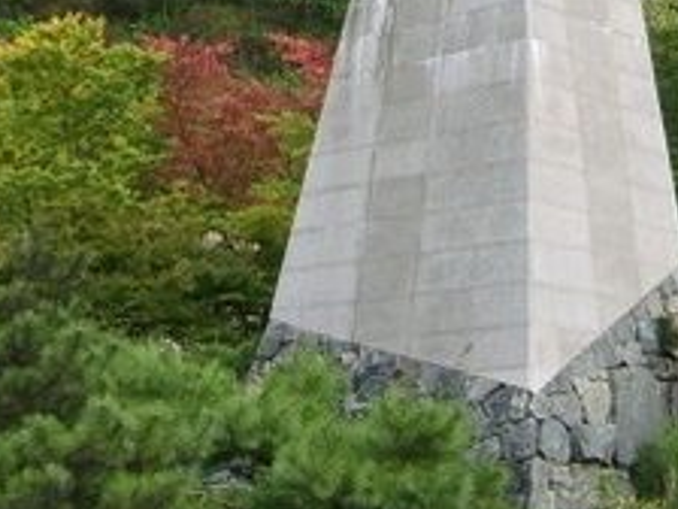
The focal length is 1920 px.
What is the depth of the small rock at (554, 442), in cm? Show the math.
Edges: (554, 419), (554, 461)
Actual size ≈ 23.1 cm
Size in the image = 461 − 419 = 42 px
Depth = focal length × actual size / size in the image = 1920 × 23.1 / 42 = 1056.0 cm
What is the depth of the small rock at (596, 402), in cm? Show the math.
Edges: (594, 379), (594, 425)
Actual size ≈ 26.0 cm
Size in the image = 425 − 379 = 46 px
Depth = focal length × actual size / size in the image = 1920 × 26.0 / 46 = 1085.2 cm
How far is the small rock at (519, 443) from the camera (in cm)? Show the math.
Edges: (521, 416), (521, 465)
Actual size ≈ 26.5 cm
Size in the image = 465 − 416 = 49 px
Depth = focal length × actual size / size in the image = 1920 × 26.5 / 49 = 1038.4 cm
